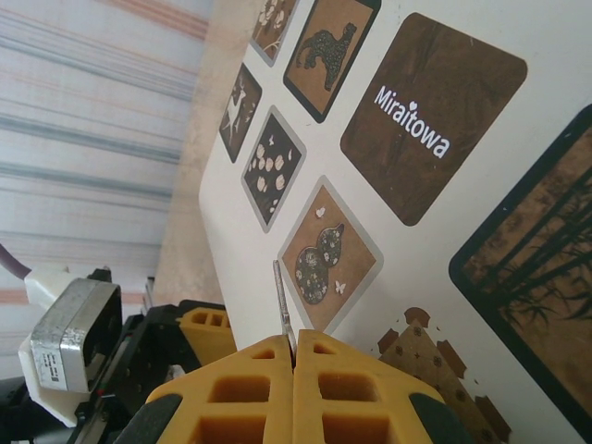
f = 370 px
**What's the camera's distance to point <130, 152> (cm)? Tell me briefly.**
It's about 63.8 cm away.

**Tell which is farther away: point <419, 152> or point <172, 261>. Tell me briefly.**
Point <172, 261> is the more distant one.

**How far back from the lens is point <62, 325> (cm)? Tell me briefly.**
It's about 16.5 cm away.

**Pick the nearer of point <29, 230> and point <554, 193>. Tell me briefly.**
Point <554, 193>, by the look of it.

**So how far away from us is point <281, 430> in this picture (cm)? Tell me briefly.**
Roughly 5.5 cm.

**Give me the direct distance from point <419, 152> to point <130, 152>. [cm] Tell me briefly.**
Best guess: 64.9 cm.

